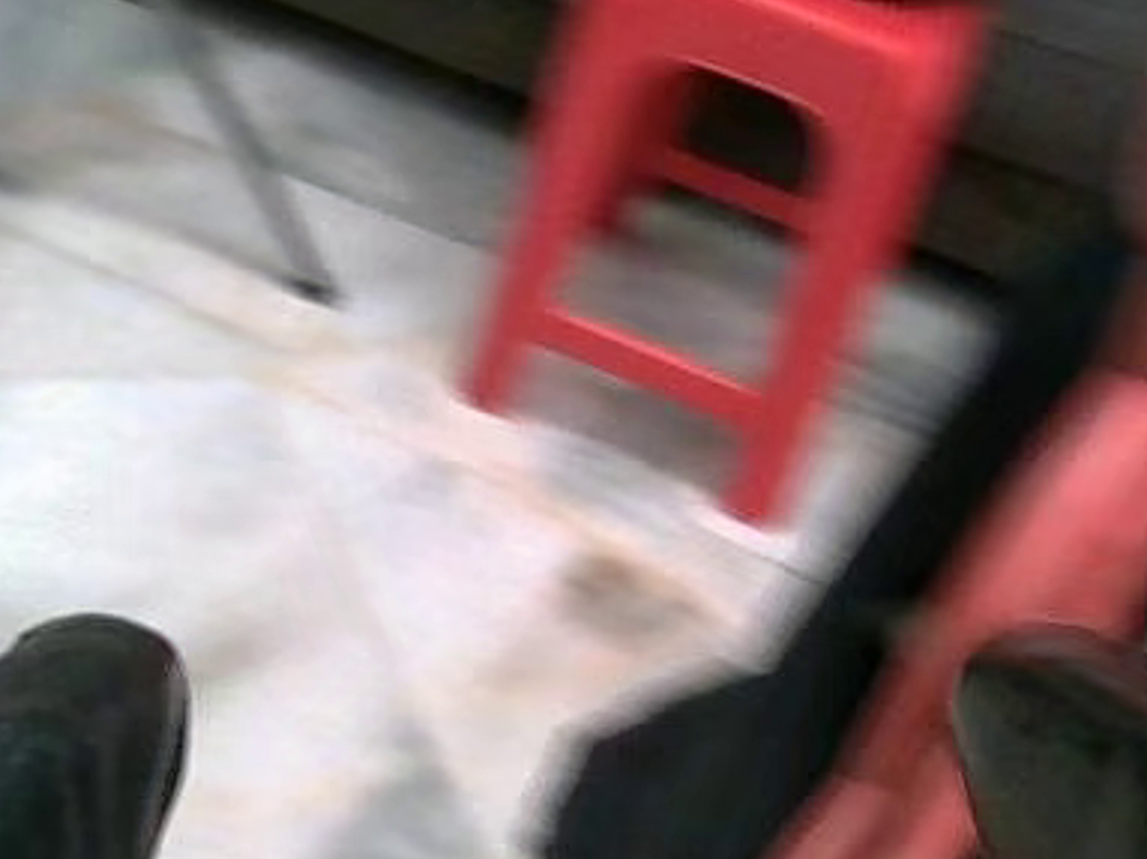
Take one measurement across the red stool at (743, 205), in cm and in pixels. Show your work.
Physical size: about 30.3 cm
Opposite edges: (540, 118), (884, 266)
Apparent size = sqrt((884 - 540)^2 + (266 - 118)^2) = 374 px
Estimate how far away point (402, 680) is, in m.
0.98
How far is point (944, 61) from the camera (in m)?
0.89
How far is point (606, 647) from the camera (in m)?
1.03
